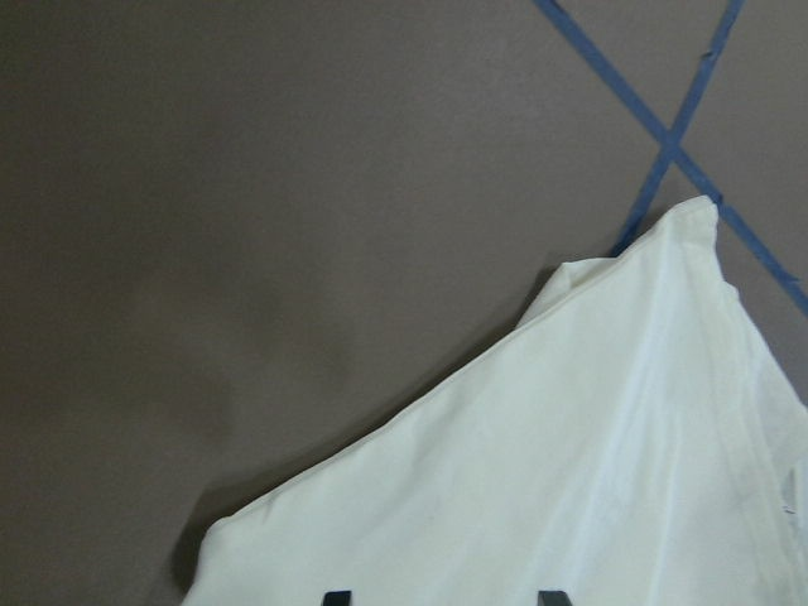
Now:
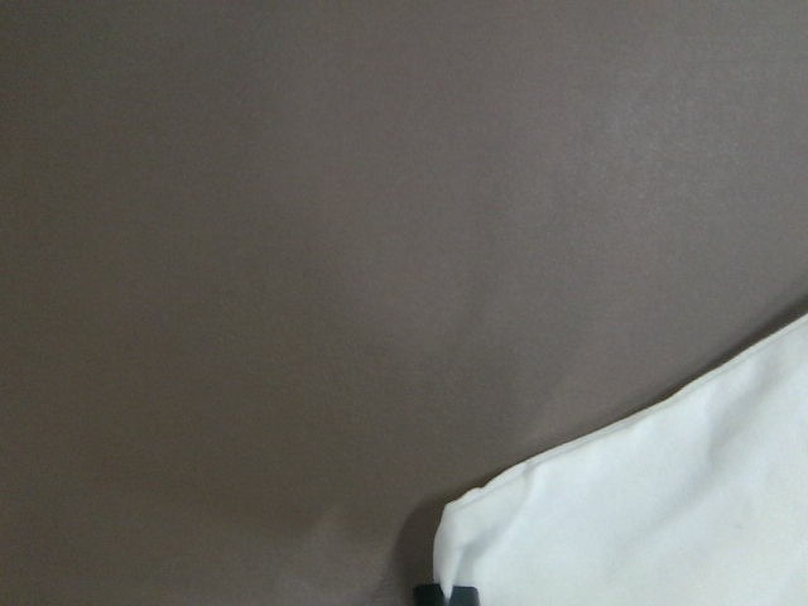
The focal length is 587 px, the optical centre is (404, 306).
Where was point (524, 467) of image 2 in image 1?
[269, 496]
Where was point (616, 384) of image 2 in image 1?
[345, 420]
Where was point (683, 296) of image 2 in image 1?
[397, 346]
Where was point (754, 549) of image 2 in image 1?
[446, 528]
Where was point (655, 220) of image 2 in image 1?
[374, 290]
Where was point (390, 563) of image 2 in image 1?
[161, 585]
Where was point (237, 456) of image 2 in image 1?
[15, 526]
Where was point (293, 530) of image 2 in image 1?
[73, 576]
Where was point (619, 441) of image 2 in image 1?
[344, 465]
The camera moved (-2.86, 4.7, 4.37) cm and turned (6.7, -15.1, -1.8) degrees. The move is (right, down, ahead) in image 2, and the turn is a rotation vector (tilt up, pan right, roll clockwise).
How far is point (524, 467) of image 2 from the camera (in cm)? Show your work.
In image 1: (269, 496)
Lens distortion: small
Without the rotation = (269, 496) rotated by (-6.7, 15.1, 1.8) degrees = (417, 567)
Disparity in x = 417 - 524 = -107 px
Pixels from centre = 417 - 404 = 13 px
Depth = (focal length * move right - pixels from centre * move ahead) / disparity = (587 * (-2.86) - 13 * 4.37) / (-107) = (-1678.82 - 56.81) / (-107) = -1735.63 / (-107) = 16.2 cm
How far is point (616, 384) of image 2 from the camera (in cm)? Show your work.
In image 1: (345, 420)
Lens distortion: small
Without the rotation = (345, 420) rotated by (-6.7, 15.1, 1.8) degrees = (497, 495)
Disparity in x = 497 - 616 = -119 px
Pixels from centre = 497 - 404 = 93 px
Depth = (focal length * move right - pixels from centre * move ahead) / disparity = (587 * (-2.86) - 93 * 4.37) / (-119) = (-1678.82 - 406.41) / (-119) = -2085.23 / (-119) = 17.5 cm
